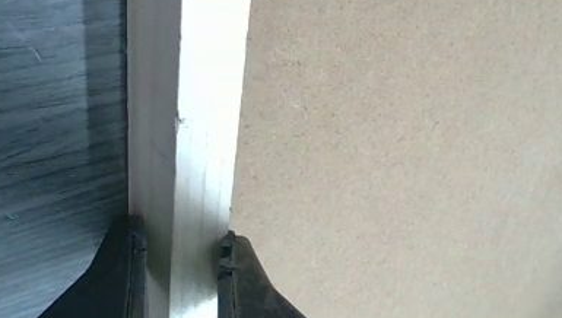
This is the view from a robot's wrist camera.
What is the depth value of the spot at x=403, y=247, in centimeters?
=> Approximately 22.4 centimeters.
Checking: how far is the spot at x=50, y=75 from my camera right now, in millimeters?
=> Somewhere near 117 millimeters.
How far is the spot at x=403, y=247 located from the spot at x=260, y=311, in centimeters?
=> 13.8 centimeters
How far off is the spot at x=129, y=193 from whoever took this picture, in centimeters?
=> 14.1 centimeters, roughly.
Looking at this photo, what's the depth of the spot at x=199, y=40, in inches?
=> Maybe 4.4 inches.
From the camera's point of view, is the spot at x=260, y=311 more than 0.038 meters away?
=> Yes.
